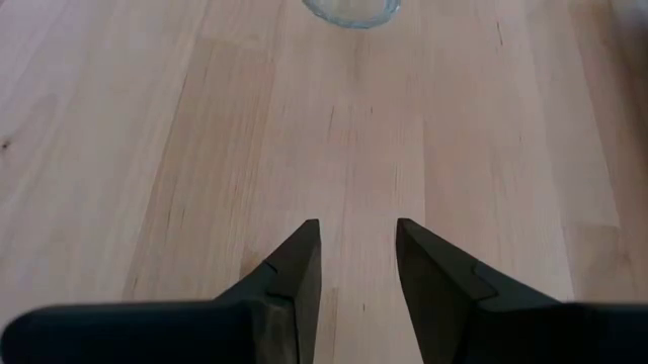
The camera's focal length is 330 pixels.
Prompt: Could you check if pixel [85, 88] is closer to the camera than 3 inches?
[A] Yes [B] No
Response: [B]

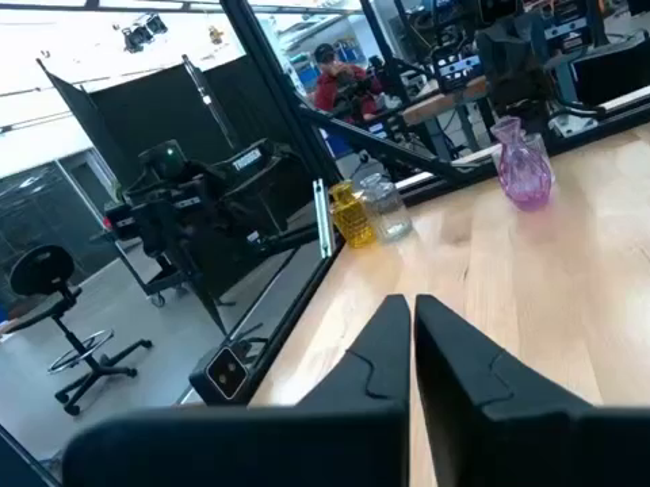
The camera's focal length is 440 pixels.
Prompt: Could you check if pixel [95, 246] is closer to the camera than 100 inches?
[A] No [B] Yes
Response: [A]

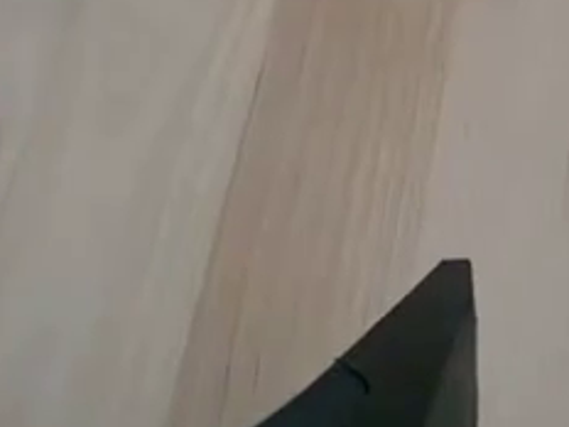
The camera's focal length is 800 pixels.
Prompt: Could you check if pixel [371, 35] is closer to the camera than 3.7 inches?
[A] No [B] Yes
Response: [A]

